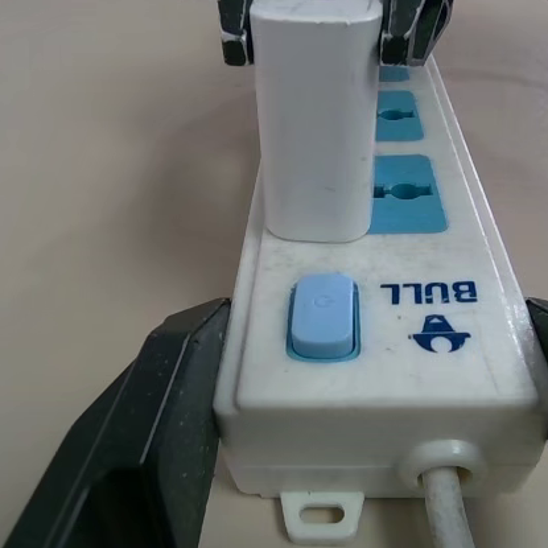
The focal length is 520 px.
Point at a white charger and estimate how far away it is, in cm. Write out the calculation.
Pixel: (312, 103)
Edge pixels: (257, 100), (377, 106)
Apparent size = sqrt((377 - 257)^2 + (106 - 100)^2) = 120 px
Physical size: about 2.2 cm
Distance from the camera = focal length * physical size / apparent size = 520 * 2.2 / 120 = 9.5 cm
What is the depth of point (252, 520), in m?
0.102
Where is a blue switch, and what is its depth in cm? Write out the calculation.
Pixel: (322, 318)
Edge pixels: (288, 316), (357, 316)
Apparent size = 357 - 288 = 69 px
Physical size: about 1.2 cm
Distance from the camera = focal length * physical size / apparent size = 520 * 1.2 / 69 = 9.0 cm
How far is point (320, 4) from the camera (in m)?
0.086
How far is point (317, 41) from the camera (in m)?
0.082
